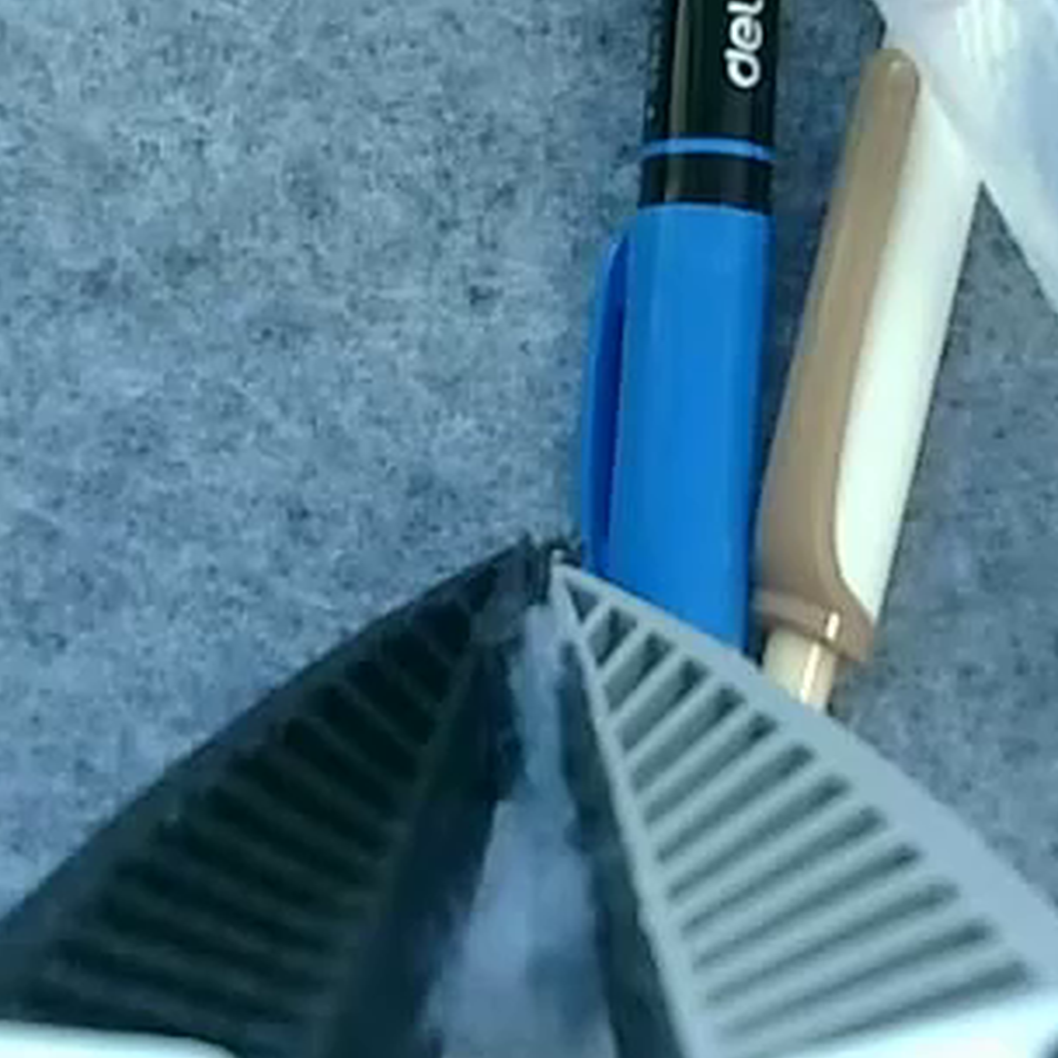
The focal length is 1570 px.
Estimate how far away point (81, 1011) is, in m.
0.08
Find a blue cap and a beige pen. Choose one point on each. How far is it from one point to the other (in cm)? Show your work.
Blue cap: at (683, 353), depth ≈ 12.9 cm
Beige pen: at (861, 395), depth ≈ 12.7 cm
Gap in the image plane ≈ 1.5 cm
Depth gap = 12.9 − 12.7 = 0.2 cm
Total distance = √(gap in the image plane² + depth gap²) = √(1.5² + 0.2²) = 1.5 cm
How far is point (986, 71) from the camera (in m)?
0.13
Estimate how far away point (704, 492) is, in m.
0.13
